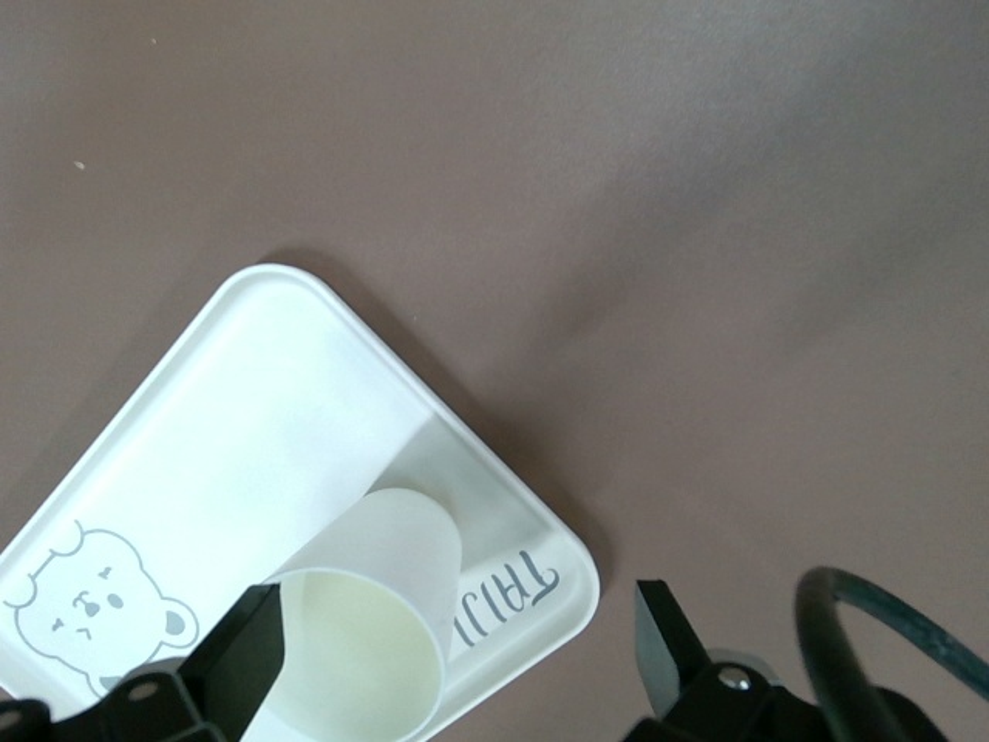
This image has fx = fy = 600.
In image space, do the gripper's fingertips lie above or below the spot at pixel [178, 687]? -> Above
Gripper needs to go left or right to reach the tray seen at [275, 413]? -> Left
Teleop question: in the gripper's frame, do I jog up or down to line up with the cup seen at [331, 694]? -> Down
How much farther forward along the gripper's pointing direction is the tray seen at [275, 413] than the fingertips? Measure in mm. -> 110 millimeters
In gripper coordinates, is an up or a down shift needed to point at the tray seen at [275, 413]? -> Up
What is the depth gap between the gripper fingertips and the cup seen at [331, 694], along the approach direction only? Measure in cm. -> 5.2 centimeters
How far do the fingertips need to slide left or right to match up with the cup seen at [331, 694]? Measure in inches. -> Left 2.0 inches
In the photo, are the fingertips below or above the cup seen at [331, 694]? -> Above
